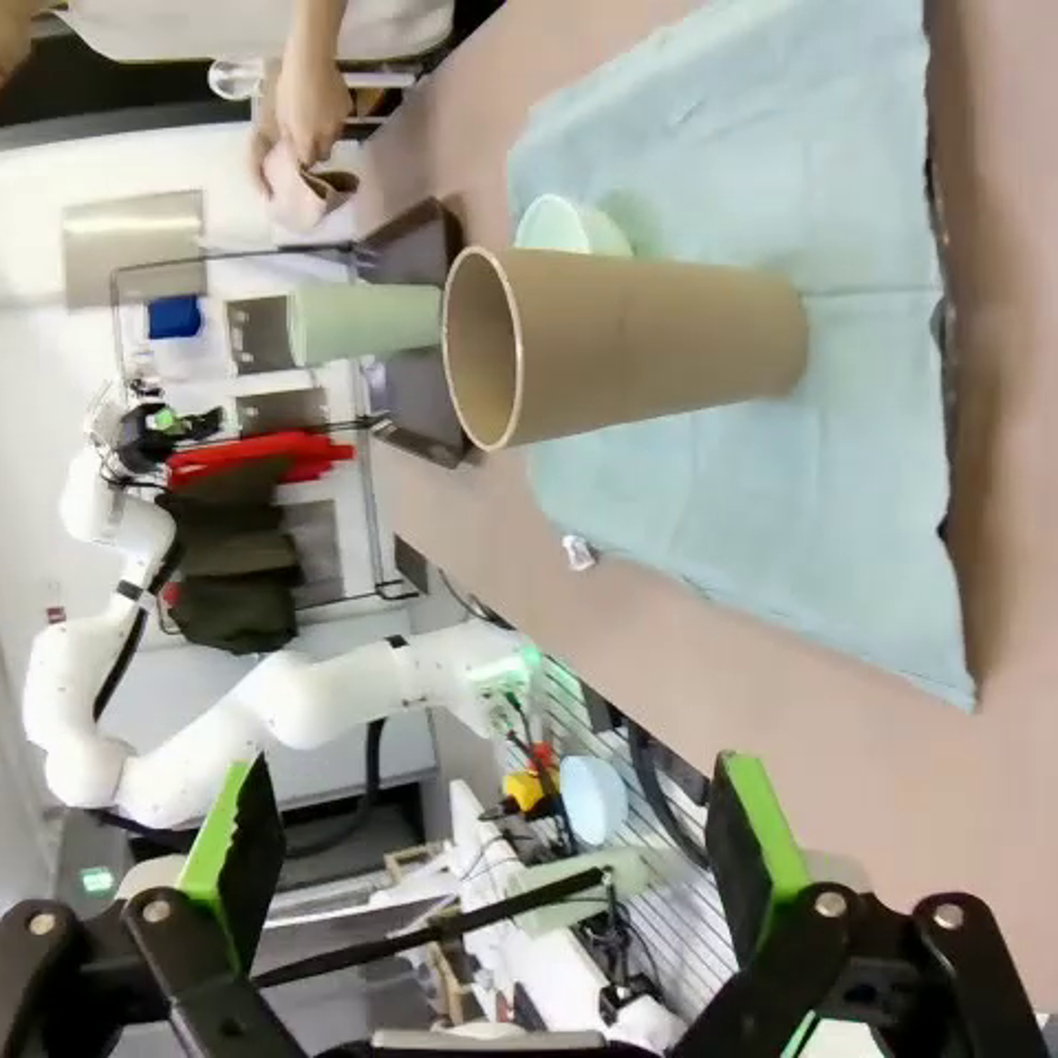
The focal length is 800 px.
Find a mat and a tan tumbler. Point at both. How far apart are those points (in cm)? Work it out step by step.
Mat: pixel (803, 508), depth: about 37.5 cm
Tan tumbler: pixel (627, 340), depth: about 30.9 cm
Gap in the image plane: about 11.9 cm
Depth gap = 37.5 - 30.9 = 6.6 cm
Straight-line distance = sqrt(gap in the image plane^2 + depth gap^2) = sqrt(11.9^2 + 6.6^2) = 13.6 cm
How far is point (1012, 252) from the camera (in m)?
0.243
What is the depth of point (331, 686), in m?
1.064
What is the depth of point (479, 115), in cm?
66.0
